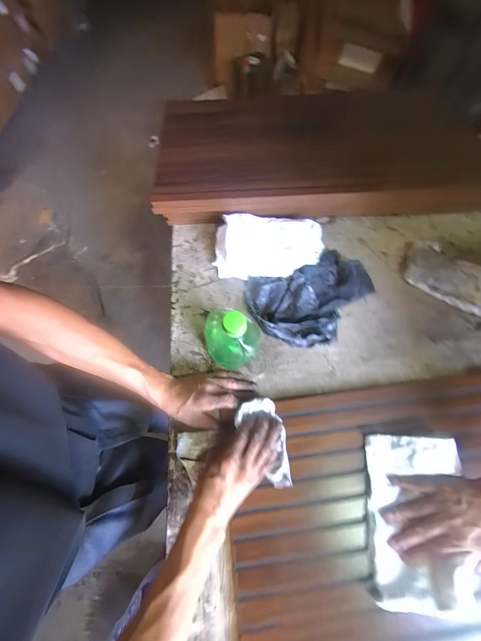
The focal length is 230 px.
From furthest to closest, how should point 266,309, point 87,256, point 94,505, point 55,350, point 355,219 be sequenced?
point 87,256, point 355,219, point 266,309, point 94,505, point 55,350

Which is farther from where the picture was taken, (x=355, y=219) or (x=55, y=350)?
(x=355, y=219)

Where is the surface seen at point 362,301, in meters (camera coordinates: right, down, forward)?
(0.253, -0.040, 0.484)

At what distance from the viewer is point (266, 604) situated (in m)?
0.324

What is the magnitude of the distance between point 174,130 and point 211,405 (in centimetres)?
67.4

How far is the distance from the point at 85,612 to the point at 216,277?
4.593 ft

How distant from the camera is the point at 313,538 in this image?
347 millimetres

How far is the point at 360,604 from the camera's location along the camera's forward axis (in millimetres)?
318

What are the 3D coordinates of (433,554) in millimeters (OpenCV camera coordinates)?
(263, 317, 316)

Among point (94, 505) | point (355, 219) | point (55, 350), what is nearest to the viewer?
point (55, 350)

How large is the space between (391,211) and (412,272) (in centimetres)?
16.4

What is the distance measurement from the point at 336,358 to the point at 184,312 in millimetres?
325

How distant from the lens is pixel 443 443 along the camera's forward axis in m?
0.357

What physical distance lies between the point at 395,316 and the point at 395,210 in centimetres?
26.5

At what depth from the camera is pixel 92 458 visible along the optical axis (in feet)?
1.175

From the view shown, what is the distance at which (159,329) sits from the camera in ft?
3.887

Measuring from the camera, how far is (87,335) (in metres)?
0.331

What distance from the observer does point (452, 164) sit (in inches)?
37.05

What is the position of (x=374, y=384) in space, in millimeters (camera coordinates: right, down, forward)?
(247, 119, 429)

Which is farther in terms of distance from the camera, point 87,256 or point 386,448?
point 87,256

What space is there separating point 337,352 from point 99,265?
1614 mm

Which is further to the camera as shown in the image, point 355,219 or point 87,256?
point 87,256

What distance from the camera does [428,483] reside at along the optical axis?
349 millimetres
